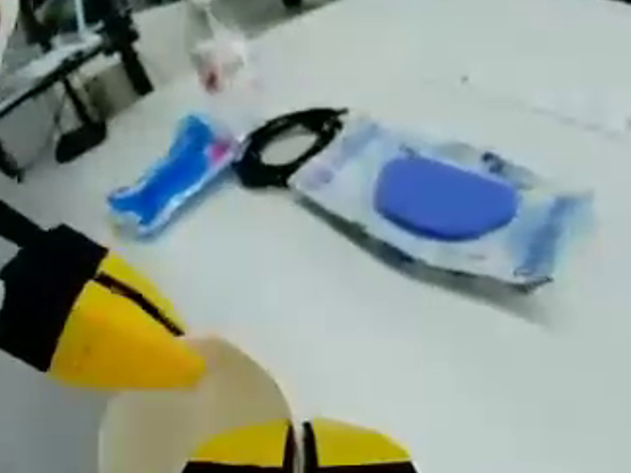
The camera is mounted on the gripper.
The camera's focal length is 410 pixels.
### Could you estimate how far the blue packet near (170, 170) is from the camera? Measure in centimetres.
Approximately 38.9 centimetres.

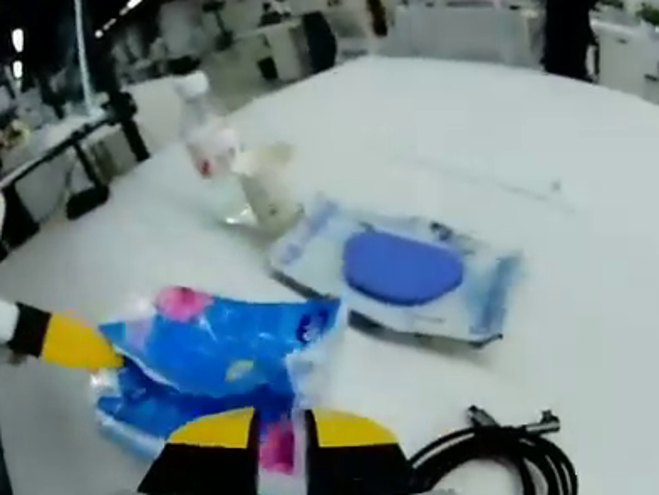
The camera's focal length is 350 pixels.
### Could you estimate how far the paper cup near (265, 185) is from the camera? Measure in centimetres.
Approximately 32.2 centimetres.

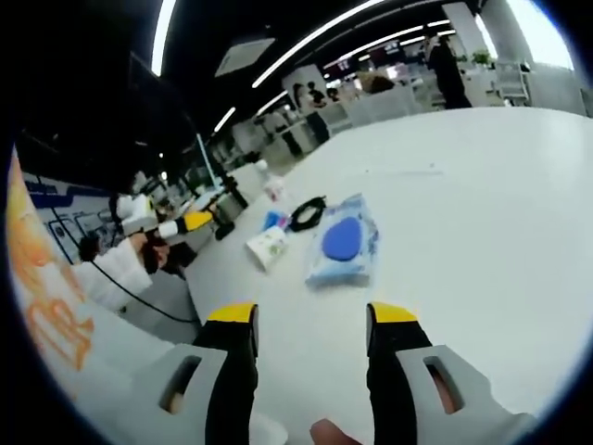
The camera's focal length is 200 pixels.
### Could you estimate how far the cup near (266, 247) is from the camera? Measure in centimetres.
Approximately 39.9 centimetres.

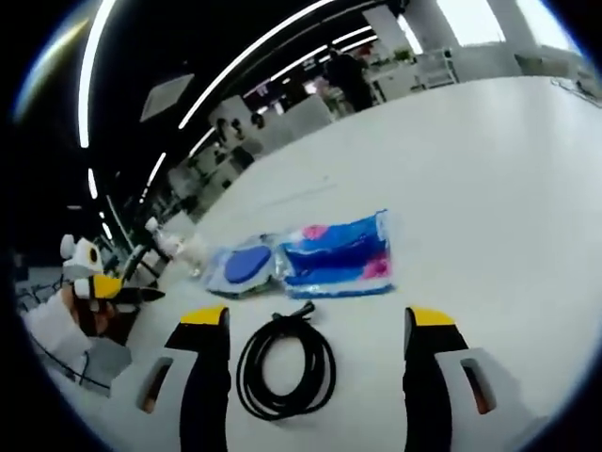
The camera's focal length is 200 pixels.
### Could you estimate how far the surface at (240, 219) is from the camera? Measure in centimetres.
Approximately 52.5 centimetres.

